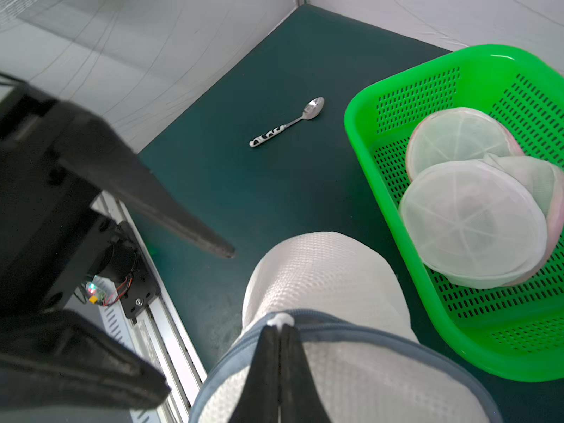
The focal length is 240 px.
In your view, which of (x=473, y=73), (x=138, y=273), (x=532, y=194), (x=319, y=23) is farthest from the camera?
(x=319, y=23)

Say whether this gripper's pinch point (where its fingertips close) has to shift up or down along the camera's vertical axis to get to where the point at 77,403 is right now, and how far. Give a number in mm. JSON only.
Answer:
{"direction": "down", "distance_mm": 20}

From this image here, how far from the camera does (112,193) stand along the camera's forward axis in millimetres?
97

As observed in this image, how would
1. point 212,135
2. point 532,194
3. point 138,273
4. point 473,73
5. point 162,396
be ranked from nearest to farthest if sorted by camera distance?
1. point 162,396
2. point 532,194
3. point 473,73
4. point 138,273
5. point 212,135

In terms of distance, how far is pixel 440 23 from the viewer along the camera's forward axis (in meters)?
0.49

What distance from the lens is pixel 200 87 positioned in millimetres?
655

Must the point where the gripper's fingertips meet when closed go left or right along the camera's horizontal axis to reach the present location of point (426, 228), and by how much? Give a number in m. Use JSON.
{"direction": "right", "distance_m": 0.204}

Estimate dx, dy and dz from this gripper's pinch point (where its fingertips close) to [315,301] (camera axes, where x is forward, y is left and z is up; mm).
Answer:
(12, -17, 11)

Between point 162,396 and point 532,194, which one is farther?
point 532,194

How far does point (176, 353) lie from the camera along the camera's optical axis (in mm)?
395

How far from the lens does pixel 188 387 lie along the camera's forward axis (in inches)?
14.52

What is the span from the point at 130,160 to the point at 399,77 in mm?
408

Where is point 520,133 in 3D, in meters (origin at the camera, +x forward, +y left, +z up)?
(0.373, -0.367, 0.112)

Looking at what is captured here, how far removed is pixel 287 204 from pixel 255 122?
0.742 feet

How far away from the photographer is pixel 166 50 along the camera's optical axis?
1.798 feet

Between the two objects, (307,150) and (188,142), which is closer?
(307,150)

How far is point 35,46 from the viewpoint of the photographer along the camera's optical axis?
41.8 cm

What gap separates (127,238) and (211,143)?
0.27 metres

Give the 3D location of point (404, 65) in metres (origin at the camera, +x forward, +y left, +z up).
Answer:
(0.521, -0.267, 0.298)

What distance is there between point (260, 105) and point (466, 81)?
401 millimetres

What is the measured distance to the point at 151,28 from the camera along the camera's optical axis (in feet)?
1.66

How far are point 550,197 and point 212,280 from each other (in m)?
0.50

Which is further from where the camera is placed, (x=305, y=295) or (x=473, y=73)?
(x=473, y=73)

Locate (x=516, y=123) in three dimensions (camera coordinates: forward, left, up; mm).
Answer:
(373, -361, 127)

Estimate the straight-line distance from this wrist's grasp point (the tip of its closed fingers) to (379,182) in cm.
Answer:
26.9

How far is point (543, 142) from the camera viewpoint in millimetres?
351

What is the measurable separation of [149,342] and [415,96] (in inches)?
23.33
